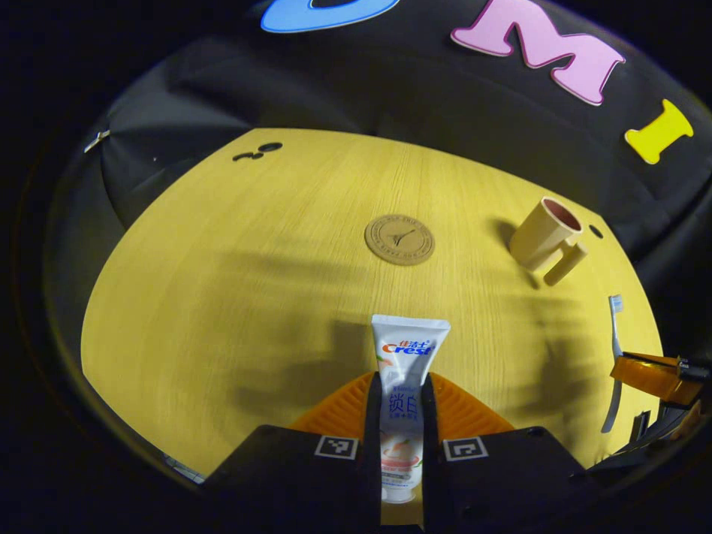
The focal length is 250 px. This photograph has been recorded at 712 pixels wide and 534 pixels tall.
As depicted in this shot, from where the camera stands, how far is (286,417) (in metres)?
0.16

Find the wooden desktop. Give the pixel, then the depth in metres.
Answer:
(240, 282), 0.238 metres

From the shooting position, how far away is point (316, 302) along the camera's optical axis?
9.18 inches

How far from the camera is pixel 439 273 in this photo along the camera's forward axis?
0.886 feet

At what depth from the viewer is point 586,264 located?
0.32 m

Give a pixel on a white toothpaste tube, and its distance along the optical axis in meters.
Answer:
(405, 357), 0.119 meters

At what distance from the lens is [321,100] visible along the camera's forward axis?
425 mm

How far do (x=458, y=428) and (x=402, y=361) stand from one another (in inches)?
2.13

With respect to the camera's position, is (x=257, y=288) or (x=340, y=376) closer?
(x=340, y=376)

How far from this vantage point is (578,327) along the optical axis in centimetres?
22.7

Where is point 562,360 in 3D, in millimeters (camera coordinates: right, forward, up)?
(247, 195, -134)

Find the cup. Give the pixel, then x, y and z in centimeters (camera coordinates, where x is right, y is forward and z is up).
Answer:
(548,236), at (24.3, 23.4, 4.7)

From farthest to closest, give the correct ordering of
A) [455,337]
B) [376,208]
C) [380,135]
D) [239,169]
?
[380,135] → [239,169] → [376,208] → [455,337]

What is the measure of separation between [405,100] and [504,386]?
59.0 cm

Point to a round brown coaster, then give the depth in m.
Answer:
(399,239), 0.299 m

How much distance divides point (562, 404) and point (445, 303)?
0.21m

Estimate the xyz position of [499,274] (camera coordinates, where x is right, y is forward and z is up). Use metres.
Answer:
(0.189, 0.278, -0.011)

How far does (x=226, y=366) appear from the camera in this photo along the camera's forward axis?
18.0 cm

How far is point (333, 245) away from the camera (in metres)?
0.28

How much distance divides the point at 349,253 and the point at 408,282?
0.252ft

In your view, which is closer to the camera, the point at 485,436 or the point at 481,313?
the point at 485,436
